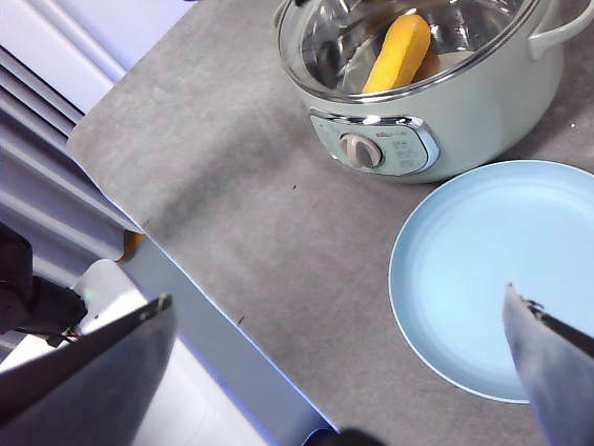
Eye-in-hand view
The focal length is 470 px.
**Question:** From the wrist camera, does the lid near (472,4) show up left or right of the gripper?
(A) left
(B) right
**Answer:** (B) right

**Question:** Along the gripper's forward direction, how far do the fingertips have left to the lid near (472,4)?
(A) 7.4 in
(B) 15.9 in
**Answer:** (B) 15.9 in

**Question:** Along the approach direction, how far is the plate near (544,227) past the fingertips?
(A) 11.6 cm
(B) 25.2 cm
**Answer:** (B) 25.2 cm

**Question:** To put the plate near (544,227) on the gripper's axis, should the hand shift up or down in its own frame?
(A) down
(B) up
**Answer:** (A) down

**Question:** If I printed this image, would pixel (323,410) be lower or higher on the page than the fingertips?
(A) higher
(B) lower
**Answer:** (B) lower

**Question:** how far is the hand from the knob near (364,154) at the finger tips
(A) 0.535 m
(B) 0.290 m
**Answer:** (B) 0.290 m

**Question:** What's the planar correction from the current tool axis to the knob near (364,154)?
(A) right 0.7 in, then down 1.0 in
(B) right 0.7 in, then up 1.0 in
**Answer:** (A) right 0.7 in, then down 1.0 in

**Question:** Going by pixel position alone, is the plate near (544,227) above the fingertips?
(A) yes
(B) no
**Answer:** (A) yes

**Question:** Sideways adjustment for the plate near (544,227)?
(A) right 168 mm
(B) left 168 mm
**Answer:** (A) right 168 mm

